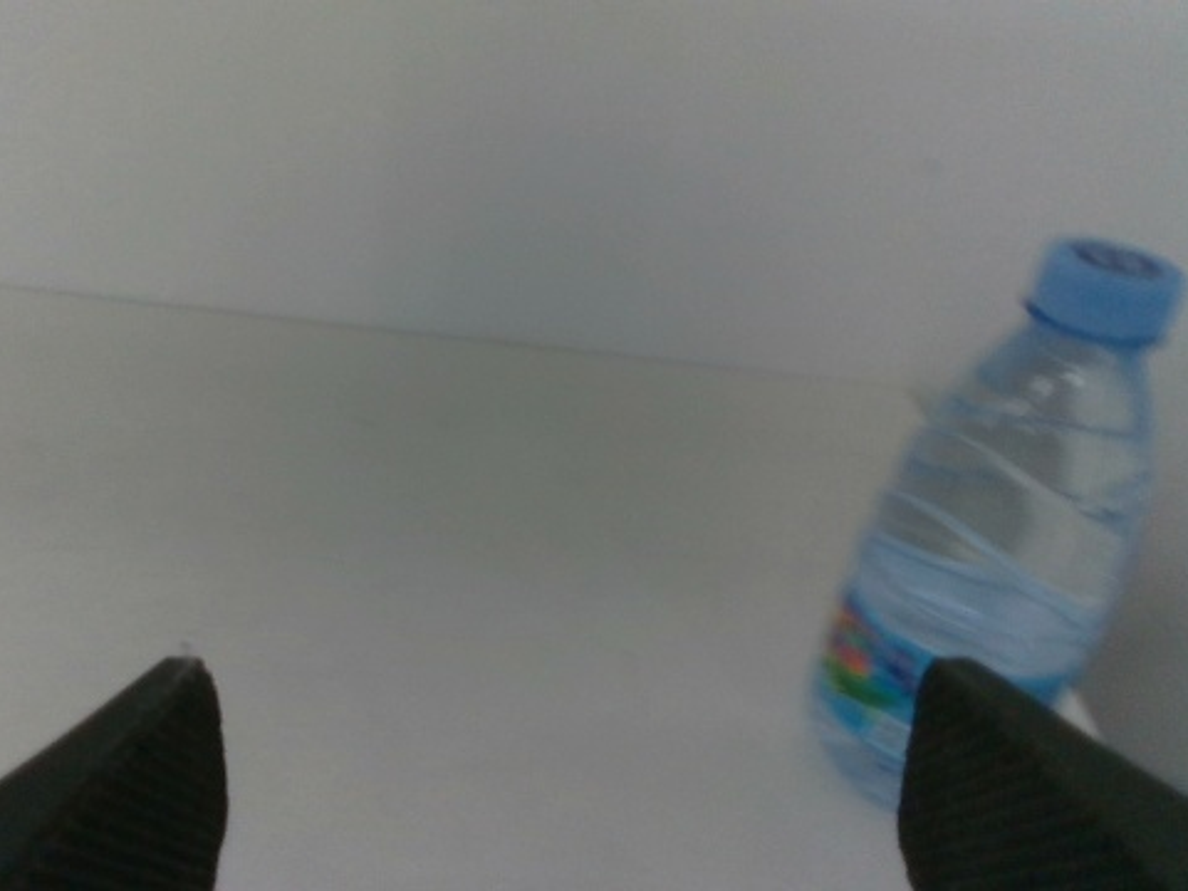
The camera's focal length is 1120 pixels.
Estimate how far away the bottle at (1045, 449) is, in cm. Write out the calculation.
True span ~ 16.2 cm
Endpoints: (880, 803), (1138, 251)
Apparent span = sqrt((1138 - 880)**2 + (803 - 251)**2) = 609 px
Depth = focal length * true span / apparent span = 1120 * 16.2 / 609 = 29.8 cm
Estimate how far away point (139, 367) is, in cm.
52.8
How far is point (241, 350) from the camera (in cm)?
55.6
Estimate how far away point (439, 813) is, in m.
0.32
